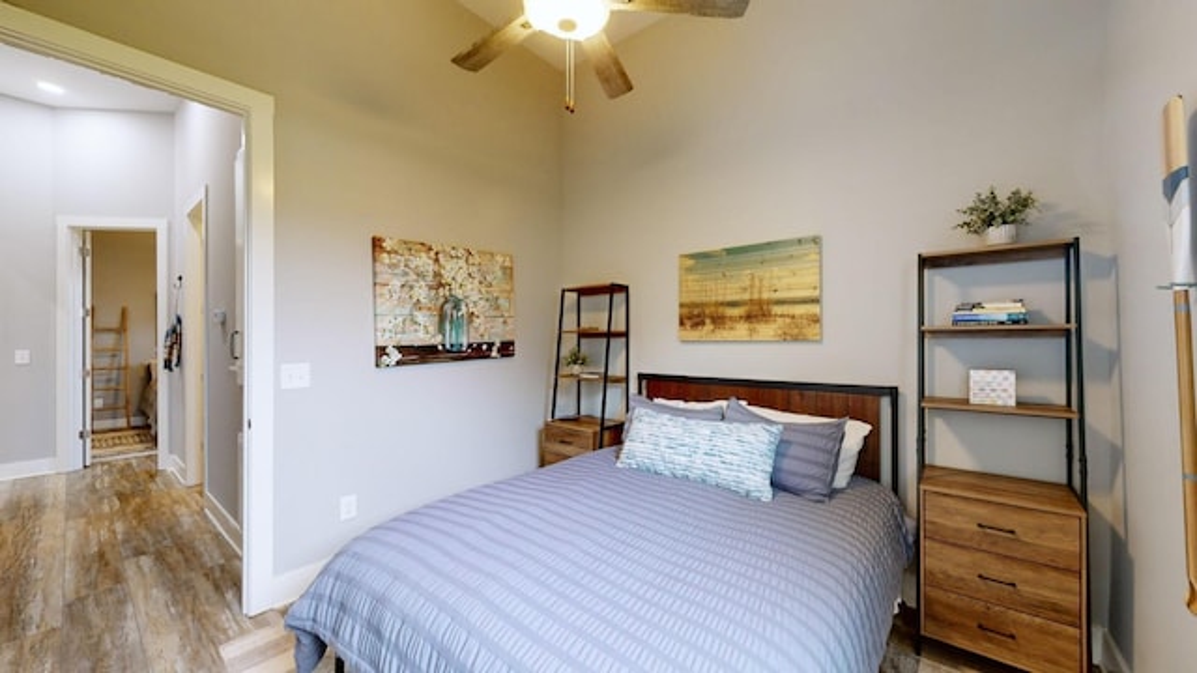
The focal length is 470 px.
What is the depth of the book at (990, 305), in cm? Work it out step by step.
Edge pixels: (955, 305), (1025, 304)
Physical size ~ 30.0 cm
Size in the image = sqrt((1025 - 955)**2 + (305 - 304)**2) = 70 px
Depth = focal length * physical size / size in the image = 470 * 30.0 / 70 = 201.4 cm
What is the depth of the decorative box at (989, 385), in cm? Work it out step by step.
Edge pixels: (968, 387), (1016, 387)
Physical size ~ 20.4 cm
Size in the image = 1016 - 968 = 48 px
Depth = focal length * physical size / size in the image = 470 * 20.4 / 48 = 199.8 cm
